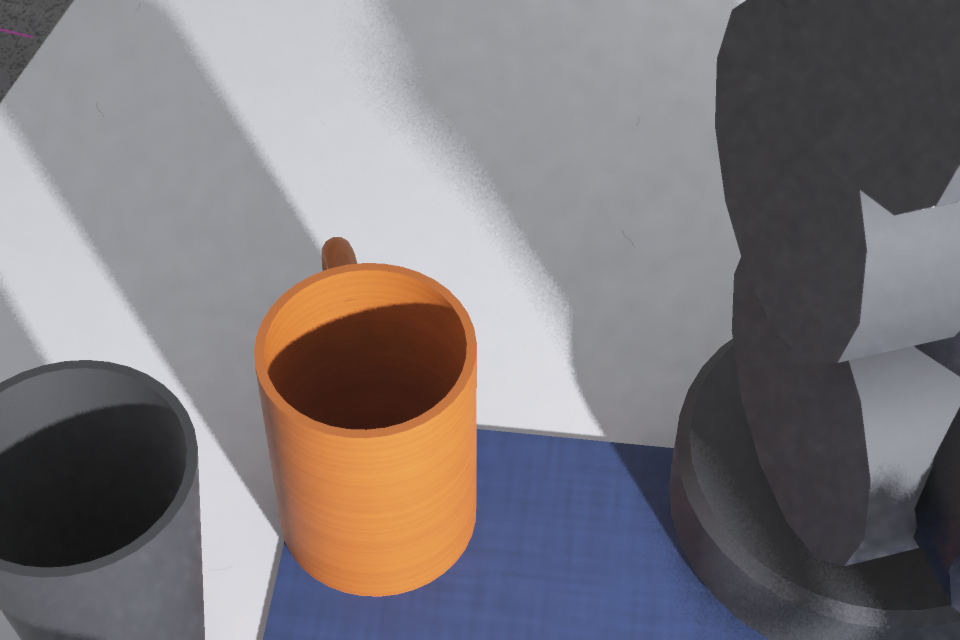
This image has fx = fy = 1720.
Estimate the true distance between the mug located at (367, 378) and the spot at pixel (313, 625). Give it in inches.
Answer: About 3.3 inches.
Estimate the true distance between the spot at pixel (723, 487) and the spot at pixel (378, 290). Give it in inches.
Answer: About 5.0 inches.
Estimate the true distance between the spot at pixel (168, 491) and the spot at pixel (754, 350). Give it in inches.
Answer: About 7.1 inches.
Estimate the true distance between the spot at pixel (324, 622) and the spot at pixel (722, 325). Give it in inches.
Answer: About 7.4 inches.
